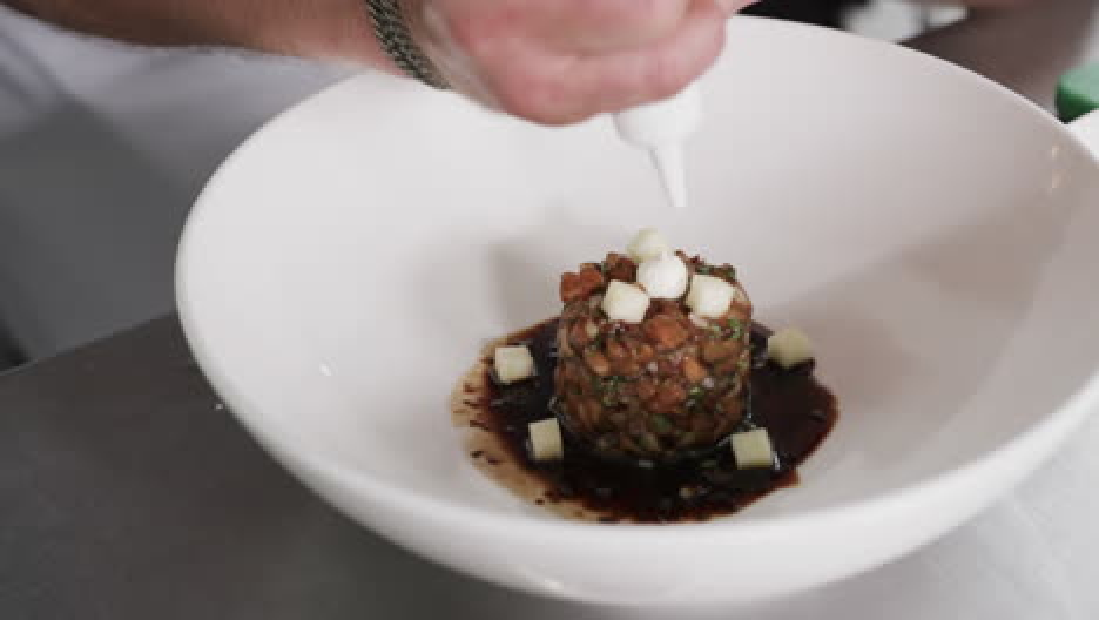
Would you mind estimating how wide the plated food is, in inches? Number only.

4.8

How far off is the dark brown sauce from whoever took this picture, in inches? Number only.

24.0

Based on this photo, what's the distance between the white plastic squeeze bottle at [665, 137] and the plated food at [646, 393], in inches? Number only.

3.4

